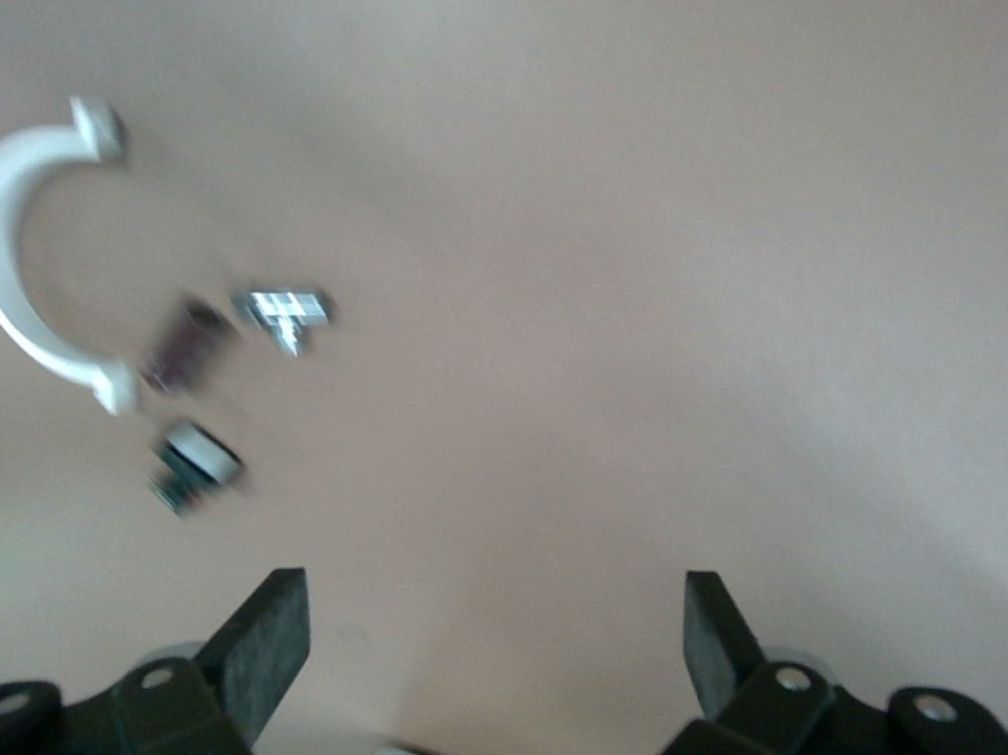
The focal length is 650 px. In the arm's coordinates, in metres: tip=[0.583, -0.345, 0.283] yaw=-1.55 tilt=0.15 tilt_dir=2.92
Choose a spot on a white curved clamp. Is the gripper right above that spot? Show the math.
White curved clamp: at (35, 153)
Spot straight below the gripper: (535, 358)
Gap right in the image ~ -0.314 m
Gap up in the image ~ 0.144 m
Image right, in the arm's axes = (cos(yaw), sin(yaw)) = (cos(-1.55), sin(-1.55)) = (0.021, -1.000)
Image up, in the arm's axes = (-sin(yaw), cos(yaw)) = (1.000, 0.021)
Move = gap right * image right + gap up * image up = -0.314 * (0.021, -1.000) + 0.144 * (1.000, 0.021) = (0.137, 0.317) m
New position = tip + move = (0.583, -0.345) + (0.137, 0.317) = (0.720, -0.028) m
Distance to move = sqrt(0.137**2 + 0.317**2) = 0.345 m
Lined up (within 0.02 m)? 0.345 >= 0.02, so no
